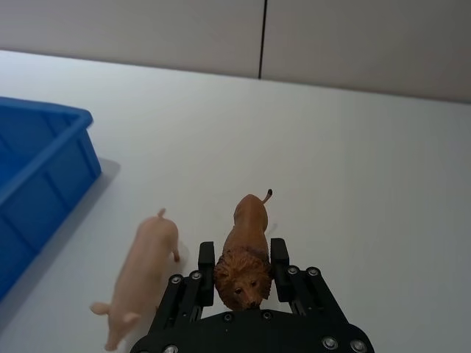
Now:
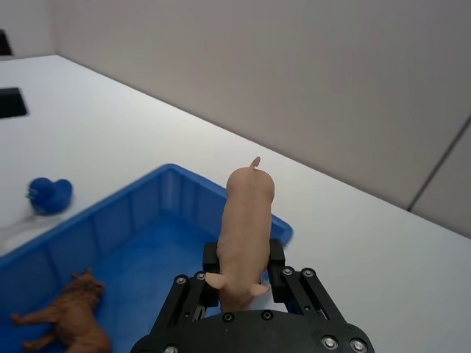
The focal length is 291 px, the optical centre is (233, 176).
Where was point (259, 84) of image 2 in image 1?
out of view
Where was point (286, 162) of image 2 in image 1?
[130, 71]
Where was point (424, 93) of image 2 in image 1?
out of view
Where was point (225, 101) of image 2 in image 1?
[42, 23]
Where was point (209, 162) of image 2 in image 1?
[38, 93]
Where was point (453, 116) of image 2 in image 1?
out of view
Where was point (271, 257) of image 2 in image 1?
on the gripper
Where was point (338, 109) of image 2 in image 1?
out of view
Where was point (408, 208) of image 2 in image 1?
[258, 75]
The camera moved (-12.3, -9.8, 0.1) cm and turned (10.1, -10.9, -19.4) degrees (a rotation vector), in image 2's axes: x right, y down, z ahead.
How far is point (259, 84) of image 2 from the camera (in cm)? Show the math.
Match in image 1: out of view, so can't triangulate
Depth ≈ 53.8 cm
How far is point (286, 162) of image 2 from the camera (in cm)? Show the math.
Match in image 1: (130, 71)
Lens distortion: small
Corrected for the turn = (130, 71) rotated by (-10.1, 10.9, 19.4) degrees = (220, 111)
Disparity in x = 220 - 286 = -66 px
Pixels from centre = 220 - 233 = -13 px
Depth = (focal length * move right - pixels from centre * move ahead) / disparity = (291 * (-12.3) - (-13) * 0.1) / (-66) = (-3579.3 - (-1.3)) / (-66) = -3578 / (-66) = 54.2 cm
